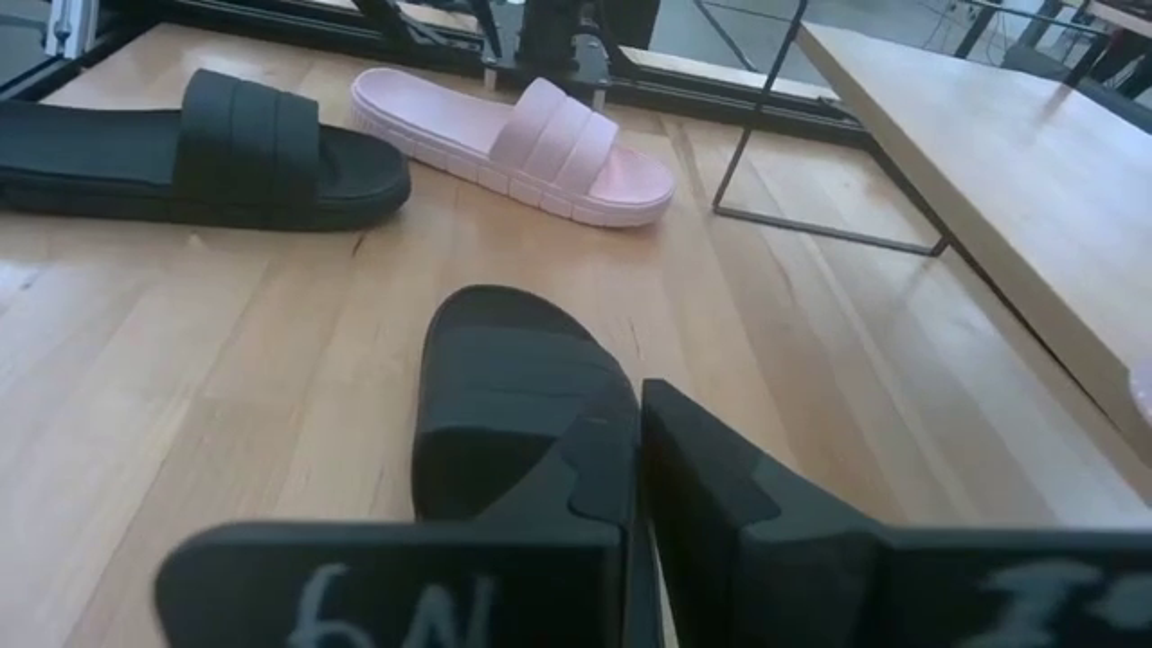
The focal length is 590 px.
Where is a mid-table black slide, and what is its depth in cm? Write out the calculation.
Location: (225, 162)
Opposite edges: (200, 223), (210, 72)
Size in pixels = √((210 − 200)² + (223 − 72)²) = 151 px
True size ≈ 8.5 cm
Depth = focal length × true size ÷ size in pixels = 590 × 8.5 ÷ 151 = 33.2 cm
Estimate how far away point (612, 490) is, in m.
0.065
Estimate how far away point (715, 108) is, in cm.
60.6
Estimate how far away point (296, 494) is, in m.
0.228
